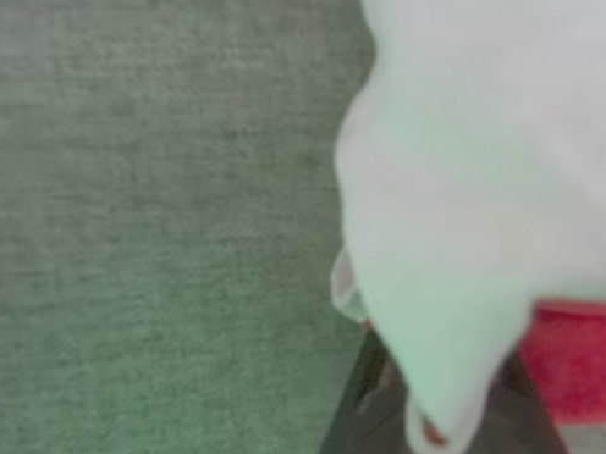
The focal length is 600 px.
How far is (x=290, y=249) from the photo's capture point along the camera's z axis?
9.1 centimetres

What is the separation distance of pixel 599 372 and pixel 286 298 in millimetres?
50

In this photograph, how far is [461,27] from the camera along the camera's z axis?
0.076 meters

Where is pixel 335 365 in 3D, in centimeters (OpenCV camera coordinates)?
(0.5, 2.2, 9.4)

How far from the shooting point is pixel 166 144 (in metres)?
0.089

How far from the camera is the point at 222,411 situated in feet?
0.320

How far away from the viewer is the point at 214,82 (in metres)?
0.087

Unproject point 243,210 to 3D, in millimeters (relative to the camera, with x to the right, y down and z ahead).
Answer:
(-8, -2, 90)

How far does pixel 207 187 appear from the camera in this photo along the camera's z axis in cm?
9.0

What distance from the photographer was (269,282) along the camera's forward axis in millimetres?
92

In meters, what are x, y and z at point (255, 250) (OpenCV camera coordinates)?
(-0.007, 0.003, 0.091)

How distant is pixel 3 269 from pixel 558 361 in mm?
82

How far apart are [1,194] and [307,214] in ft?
0.138

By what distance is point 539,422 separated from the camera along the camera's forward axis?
0.066m

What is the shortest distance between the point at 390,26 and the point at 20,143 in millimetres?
53

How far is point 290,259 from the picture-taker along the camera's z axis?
91 millimetres
